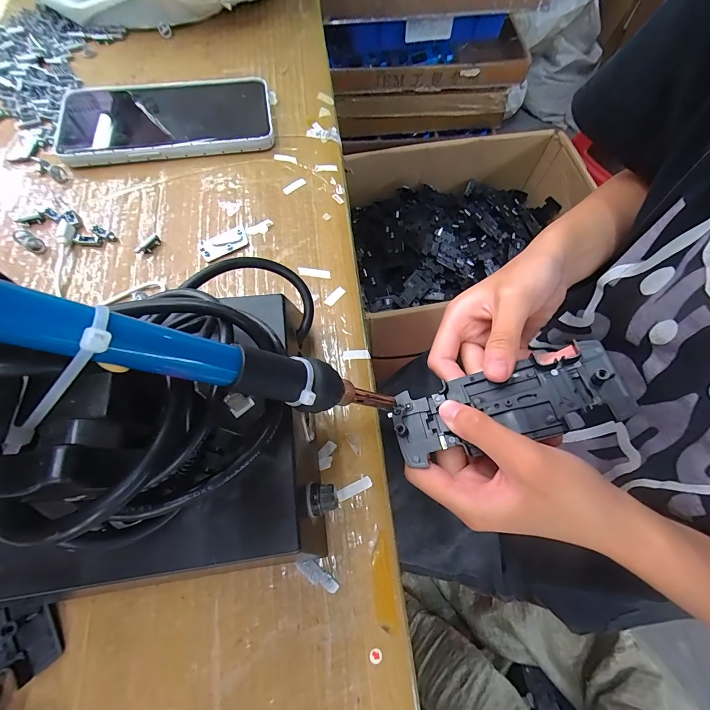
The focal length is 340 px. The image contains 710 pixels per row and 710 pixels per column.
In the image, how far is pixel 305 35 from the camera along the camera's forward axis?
1.172ft

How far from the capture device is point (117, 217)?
0.252m

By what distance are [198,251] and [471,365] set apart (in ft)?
0.677

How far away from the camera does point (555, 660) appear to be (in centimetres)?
56.6

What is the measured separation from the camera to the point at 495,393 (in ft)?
0.678

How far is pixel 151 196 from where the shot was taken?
26.0cm

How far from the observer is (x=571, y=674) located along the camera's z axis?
555mm

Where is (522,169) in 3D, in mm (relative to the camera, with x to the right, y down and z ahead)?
(478, -531, 971)

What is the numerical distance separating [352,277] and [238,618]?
21.0 centimetres

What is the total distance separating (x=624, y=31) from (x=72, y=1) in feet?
6.140

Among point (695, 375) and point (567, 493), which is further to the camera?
point (695, 375)

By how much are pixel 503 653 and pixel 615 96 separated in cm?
79.6

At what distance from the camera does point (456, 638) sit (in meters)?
0.604

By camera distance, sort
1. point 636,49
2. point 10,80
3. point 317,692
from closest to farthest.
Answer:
1. point 317,692
2. point 636,49
3. point 10,80

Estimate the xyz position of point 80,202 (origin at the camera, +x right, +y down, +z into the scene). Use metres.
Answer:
(-0.209, -0.116, 0.258)

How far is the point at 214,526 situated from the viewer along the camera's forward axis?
0.454ft

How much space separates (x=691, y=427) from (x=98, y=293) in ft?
1.334

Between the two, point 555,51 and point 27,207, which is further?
point 555,51

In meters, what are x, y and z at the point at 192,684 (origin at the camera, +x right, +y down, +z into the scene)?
(-0.076, 0.154, 0.159)

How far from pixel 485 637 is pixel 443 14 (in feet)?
3.953

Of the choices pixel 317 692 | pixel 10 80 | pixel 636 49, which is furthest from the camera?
pixel 10 80

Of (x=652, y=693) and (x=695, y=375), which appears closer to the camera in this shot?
(x=695, y=375)

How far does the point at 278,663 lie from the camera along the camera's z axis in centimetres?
16.5
